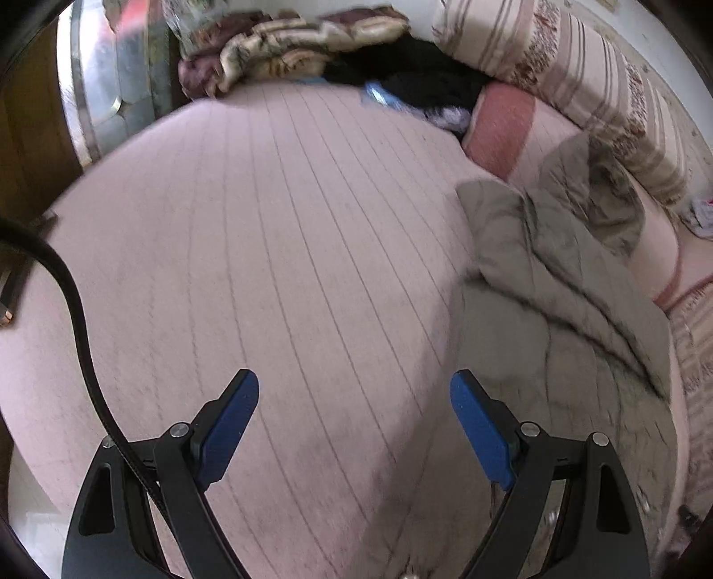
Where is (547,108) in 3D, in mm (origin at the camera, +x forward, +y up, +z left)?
(374, 407, -412)

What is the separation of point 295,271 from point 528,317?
20.7 centimetres

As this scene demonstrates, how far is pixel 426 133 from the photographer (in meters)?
0.435

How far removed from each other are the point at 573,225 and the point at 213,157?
0.451 metres

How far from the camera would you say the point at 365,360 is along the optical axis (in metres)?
0.191

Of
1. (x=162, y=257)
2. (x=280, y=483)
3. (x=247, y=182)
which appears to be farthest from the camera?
(x=247, y=182)

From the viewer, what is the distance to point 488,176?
452 mm

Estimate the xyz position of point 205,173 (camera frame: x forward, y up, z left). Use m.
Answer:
(0.263, 0.146, 0.177)

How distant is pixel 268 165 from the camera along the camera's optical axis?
0.955ft

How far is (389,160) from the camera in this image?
1.161 feet

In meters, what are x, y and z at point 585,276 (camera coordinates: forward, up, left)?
(0.219, 0.023, -0.246)

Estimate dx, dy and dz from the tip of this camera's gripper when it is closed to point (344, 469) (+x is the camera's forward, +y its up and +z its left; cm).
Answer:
(1.6, -7.1, 0.7)

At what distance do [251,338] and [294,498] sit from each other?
110 millimetres

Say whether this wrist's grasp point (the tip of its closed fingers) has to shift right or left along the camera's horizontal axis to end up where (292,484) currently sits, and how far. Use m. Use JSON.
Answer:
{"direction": "left", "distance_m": 0.038}

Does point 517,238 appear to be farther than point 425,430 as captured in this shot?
Yes

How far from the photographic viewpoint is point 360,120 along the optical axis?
399 millimetres

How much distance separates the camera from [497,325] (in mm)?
198

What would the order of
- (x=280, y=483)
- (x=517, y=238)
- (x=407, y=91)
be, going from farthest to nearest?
(x=407, y=91) > (x=517, y=238) > (x=280, y=483)

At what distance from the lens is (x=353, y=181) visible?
0.995ft

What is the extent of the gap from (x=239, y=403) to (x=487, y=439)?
0.285 ft

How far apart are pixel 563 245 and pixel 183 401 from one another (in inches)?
14.19

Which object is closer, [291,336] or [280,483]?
[280,483]

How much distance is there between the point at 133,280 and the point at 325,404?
0.616ft

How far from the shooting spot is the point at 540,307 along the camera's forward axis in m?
0.214

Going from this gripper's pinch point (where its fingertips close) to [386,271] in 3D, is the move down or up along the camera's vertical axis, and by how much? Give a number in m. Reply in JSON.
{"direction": "up", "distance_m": 0.058}

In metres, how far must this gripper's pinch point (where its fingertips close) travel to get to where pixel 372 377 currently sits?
0.059
